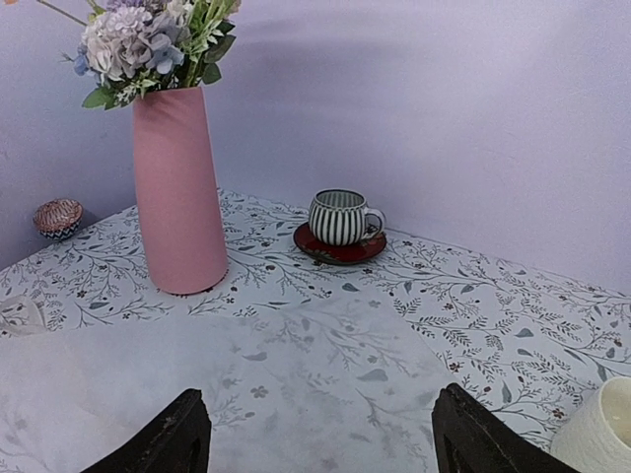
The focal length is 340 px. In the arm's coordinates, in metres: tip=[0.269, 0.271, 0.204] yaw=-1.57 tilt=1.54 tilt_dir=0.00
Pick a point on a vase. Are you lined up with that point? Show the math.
Vase: at (175, 186)
Going straight down, the gripper lands: below the picture
Offset right in the picture ≈ -0.168 m
Offset up in the picture ≈ 0.299 m
Picture right, in the arm's axes = (cos(yaw), sin(yaw)) = (cos(-1.57), sin(-1.57)) = (0.001, -1.000)
Picture up, in the arm's axes = (-sin(yaw), cos(yaw)) = (1.000, 0.001)
Move = offset right × picture right + offset up × picture up = -0.168 × (0.001, -1.000) + 0.299 × (1.000, 0.001) = (0.299, 0.168) m
New position = tip + move = (0.269, 0.271) + (0.299, 0.168) = (0.568, 0.439) m
Length of the move = √(0.299² + 0.168²) = 0.343 m
Lined up (within 0.02 m)? 0.343 ≥ 0.02, so no
